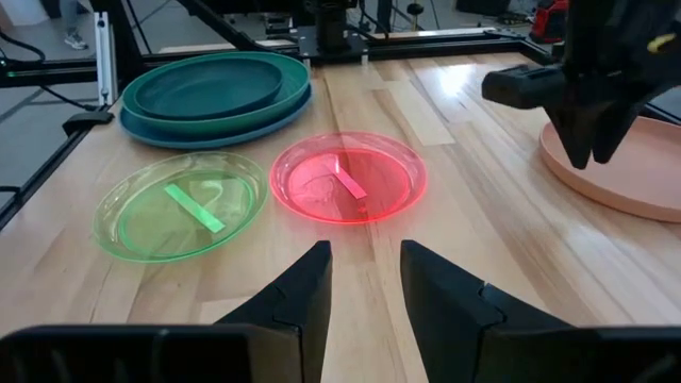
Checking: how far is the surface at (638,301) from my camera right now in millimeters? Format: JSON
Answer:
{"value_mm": 240}
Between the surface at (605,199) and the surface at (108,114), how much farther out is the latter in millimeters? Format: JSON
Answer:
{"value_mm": 167}
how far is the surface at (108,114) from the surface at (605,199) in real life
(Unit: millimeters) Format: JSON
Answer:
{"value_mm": 604}
